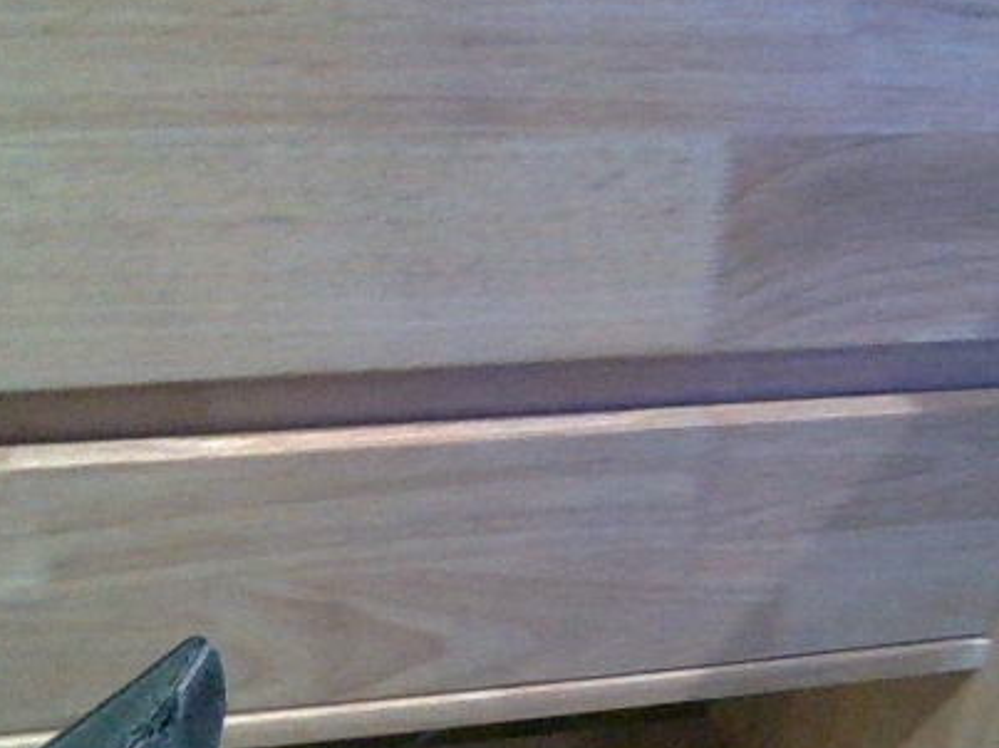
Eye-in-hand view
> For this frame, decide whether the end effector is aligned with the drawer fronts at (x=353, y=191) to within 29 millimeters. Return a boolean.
false
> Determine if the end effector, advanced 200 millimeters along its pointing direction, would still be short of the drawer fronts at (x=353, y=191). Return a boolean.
true
